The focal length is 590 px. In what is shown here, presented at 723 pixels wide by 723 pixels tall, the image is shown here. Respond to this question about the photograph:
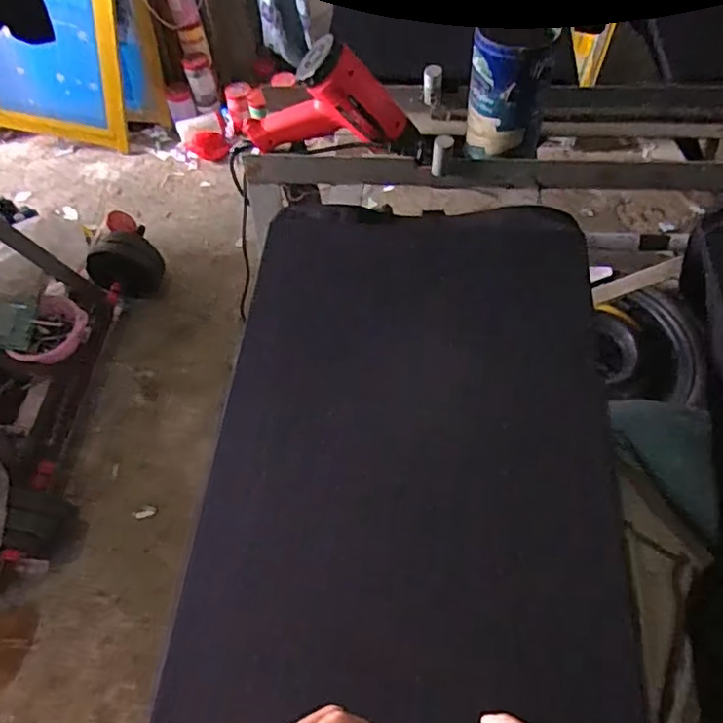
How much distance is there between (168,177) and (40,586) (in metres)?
1.63

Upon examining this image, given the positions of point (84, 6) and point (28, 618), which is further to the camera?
point (84, 6)

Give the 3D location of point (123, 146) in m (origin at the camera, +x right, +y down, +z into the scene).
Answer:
(-0.996, -0.899, 2.478)

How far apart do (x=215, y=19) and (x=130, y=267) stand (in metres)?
1.14

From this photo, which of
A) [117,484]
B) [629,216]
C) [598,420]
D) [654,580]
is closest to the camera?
[654,580]

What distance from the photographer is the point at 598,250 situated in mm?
1767

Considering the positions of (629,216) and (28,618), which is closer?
(28,618)

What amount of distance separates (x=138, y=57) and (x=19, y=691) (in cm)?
220.9

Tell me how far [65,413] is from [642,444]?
146.5 centimetres

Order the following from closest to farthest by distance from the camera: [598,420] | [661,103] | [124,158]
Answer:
1. [598,420]
2. [661,103]
3. [124,158]

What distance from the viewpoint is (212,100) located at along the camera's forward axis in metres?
2.47

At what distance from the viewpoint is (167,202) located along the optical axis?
93.49 inches

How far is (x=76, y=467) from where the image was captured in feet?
5.12

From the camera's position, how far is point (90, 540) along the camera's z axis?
1.49 meters

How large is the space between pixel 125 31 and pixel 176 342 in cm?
131.9

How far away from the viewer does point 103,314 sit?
1885 mm

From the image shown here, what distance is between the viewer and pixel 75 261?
181.8 cm

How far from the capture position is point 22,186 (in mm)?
2512

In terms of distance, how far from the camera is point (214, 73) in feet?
7.98

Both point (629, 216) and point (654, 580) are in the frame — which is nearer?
point (654, 580)

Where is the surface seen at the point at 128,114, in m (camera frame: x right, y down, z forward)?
(-0.963, -1.019, 2.444)

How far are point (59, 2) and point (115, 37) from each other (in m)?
0.21

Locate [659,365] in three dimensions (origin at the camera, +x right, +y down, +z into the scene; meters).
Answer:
(0.622, 0.009, 1.238)
